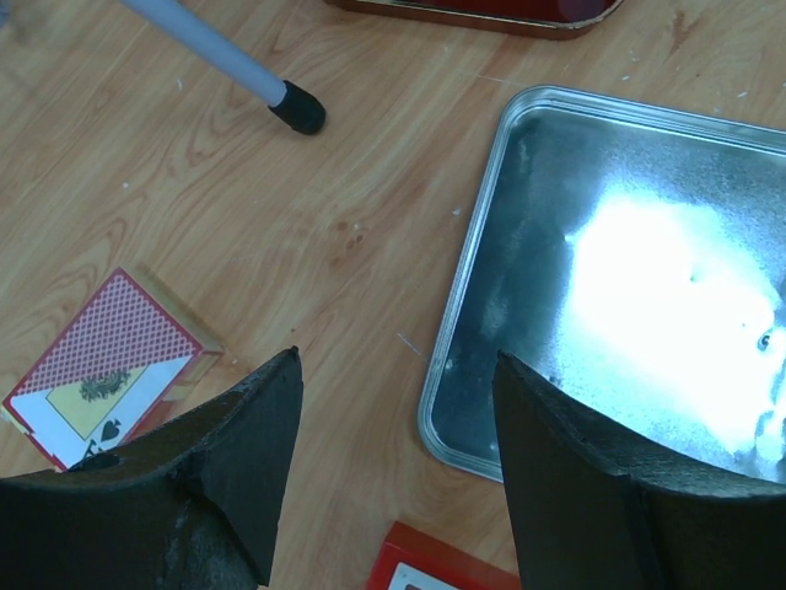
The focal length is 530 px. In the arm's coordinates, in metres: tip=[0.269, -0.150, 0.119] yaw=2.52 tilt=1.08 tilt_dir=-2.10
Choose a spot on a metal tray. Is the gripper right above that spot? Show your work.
Metal tray: pixel (685, 261)
Where the gripper would land: (436, 377)
Gap right in the picture ≈ 0.116 m
Gap up in the picture ≈ 0.053 m
Picture right, in the arm's axes = (cos(yaw), sin(yaw)) = (cos(2.52), sin(2.52)) = (-0.813, 0.582)
Picture up, in the arm's axes = (-sin(yaw), cos(yaw)) = (-0.582, -0.813)
Move = gap right × picture right + gap up × picture up = 0.116 × (-0.813, 0.582) + 0.053 × (-0.582, -0.813) = (-0.125, 0.024) m
Target = tip + move = (0.269, -0.150) + (-0.125, 0.024) = (0.144, -0.126) m
Distance to move = √((-0.125)² + 0.024²) = 0.127 m
Lined up (within 0.02 m)? 0.127 ≥ 0.02, so no
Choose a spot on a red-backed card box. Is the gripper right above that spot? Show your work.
Red-backed card box: pixel (133, 353)
Where the gripper would land: (436, 377)
Gap right in the picture ≈ -0.144 m
Gap up in the picture ≈ 0.010 m
Picture right, in the arm's axes = (cos(yaw), sin(yaw)) = (cos(2.52), sin(2.52)) = (-0.813, 0.582)
Picture up, in the arm's axes = (-sin(yaw), cos(yaw)) = (-0.582, -0.813)
Move = gap right × picture right + gap up × picture up = -0.144 × (-0.813, 0.582) + 0.010 × (-0.582, -0.813) = (0.111, -0.092) m
Target = tip + move = (0.269, -0.150) + (0.111, -0.092) = (0.380, -0.242) m
Distance to move = √(0.111² + (-0.092)²) = 0.144 m
Lined up (within 0.02 m)? 0.144 ≥ 0.02, so no
